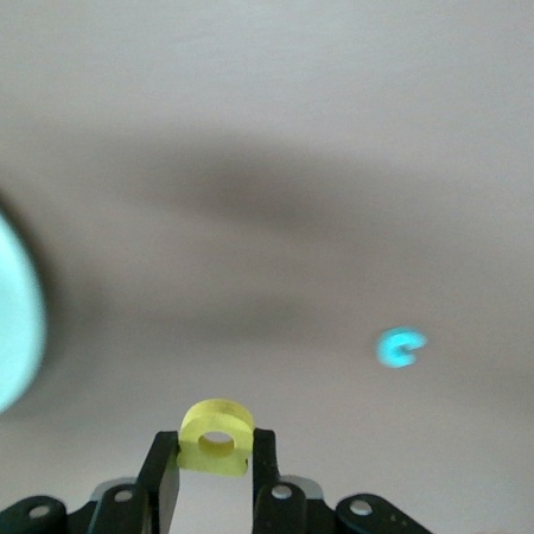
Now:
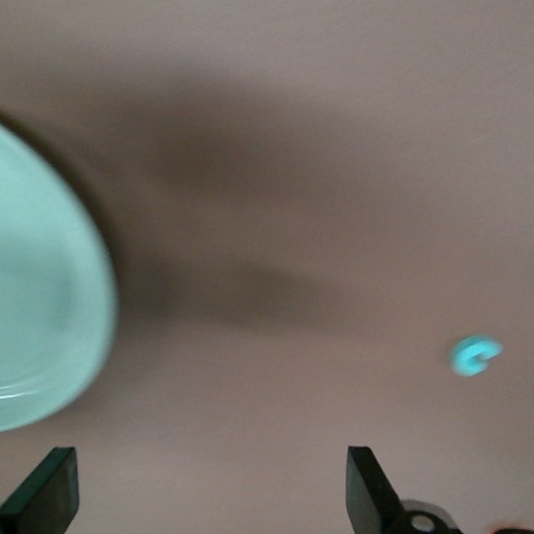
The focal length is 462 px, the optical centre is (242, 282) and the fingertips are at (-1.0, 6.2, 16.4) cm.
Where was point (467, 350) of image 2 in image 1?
[391, 339]
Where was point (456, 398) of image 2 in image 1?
[383, 388]
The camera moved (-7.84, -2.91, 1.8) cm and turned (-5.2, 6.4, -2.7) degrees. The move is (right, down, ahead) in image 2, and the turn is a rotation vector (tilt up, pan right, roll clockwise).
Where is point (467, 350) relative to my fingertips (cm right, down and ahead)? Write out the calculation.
Match in image 1: (391, 339)
Lens distortion: small
Corrected for the turn = (391, 339) rotated by (5.2, -6.4, 2.7) degrees = (333, 301)
Parallax in x = 333 - 467 = -134 px
Pixels from centre = 333 - 242 = 91 px
Depth = (focal length * move right - pixels from centre * move ahead) / parallax = (462 * (-7.84) - 91 * 1.8) / (-134) = (-3622.08 - 163.8) / (-134) = -3785.88 / (-134) = 28.3 cm
Right of the camera ≈ 13.9 cm
Down from the camera ≈ 4.2 cm
From the fingertips = (right, down, depth) - fingertips = (13.9, 4.2, 28.3) - (-1.0, 6.2, 16.4) = (14.9, -2.0, 11.9) cm
Between the fingers? no
